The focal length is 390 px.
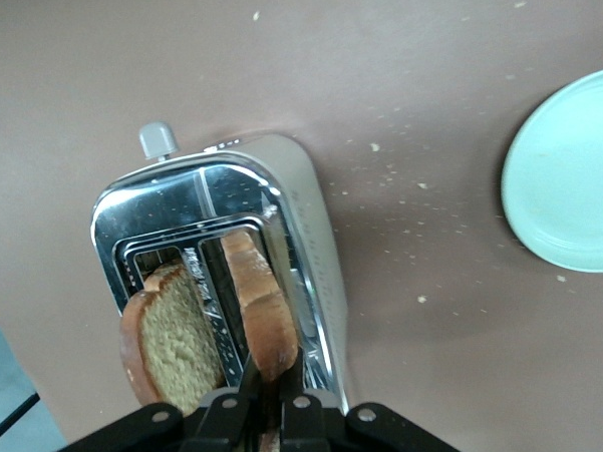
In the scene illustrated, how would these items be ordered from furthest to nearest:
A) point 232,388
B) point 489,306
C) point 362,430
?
point 489,306, point 232,388, point 362,430

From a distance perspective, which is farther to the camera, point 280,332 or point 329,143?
point 329,143

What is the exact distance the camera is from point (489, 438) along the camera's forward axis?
499mm

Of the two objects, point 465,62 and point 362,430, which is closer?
point 362,430

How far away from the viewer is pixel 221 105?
408 millimetres

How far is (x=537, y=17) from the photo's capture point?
35.2 cm

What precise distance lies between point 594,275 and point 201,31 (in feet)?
1.60

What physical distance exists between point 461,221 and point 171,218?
0.30 m

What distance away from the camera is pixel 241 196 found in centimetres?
24.8

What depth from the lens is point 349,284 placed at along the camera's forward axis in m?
0.45

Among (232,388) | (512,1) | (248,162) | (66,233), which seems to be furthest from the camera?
(66,233)

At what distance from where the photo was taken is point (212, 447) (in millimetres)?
90

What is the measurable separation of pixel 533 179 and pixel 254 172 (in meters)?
0.30

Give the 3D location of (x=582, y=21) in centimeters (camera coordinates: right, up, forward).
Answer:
(25.3, 18.5, 34.9)

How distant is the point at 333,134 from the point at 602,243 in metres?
0.30

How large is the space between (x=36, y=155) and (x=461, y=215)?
0.49 metres

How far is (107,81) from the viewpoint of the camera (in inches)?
16.28

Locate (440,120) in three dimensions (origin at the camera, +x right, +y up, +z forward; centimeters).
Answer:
(14.0, 10.6, 38.8)

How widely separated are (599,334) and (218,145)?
476 mm

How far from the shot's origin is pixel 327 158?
41.4 centimetres

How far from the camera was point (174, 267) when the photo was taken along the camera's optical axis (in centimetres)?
28.8

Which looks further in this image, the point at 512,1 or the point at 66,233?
the point at 66,233

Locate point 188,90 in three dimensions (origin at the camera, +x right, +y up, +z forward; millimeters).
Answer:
(-120, 143, 407)
